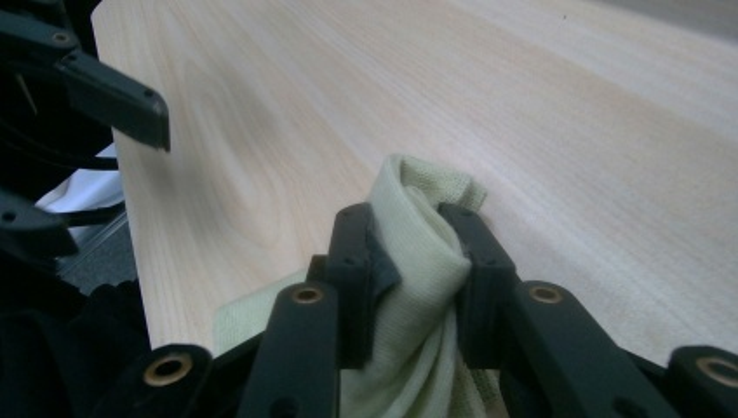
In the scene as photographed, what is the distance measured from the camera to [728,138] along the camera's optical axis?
105 millimetres

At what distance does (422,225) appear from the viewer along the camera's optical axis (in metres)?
0.08

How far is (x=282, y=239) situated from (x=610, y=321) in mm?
111

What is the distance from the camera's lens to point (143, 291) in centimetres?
16.5

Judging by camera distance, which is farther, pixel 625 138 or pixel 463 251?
pixel 625 138

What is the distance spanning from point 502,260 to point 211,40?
0.25 m

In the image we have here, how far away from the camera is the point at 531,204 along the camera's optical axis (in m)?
0.12

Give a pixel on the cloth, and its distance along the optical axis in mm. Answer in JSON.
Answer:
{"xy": [409, 262], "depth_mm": 79}

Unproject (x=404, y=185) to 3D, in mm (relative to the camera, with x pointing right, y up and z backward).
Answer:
(10, 6, -104)

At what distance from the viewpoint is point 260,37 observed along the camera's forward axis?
0.750 feet

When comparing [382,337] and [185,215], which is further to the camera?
[185,215]

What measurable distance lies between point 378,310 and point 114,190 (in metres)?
1.47

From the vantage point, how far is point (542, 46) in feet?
0.47

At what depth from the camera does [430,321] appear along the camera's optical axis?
7.9 cm

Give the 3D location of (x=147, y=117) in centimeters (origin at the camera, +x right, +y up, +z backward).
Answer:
(-8.3, 3.4, -14.1)

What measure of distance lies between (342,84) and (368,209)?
0.336ft

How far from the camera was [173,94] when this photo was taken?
23.7 cm
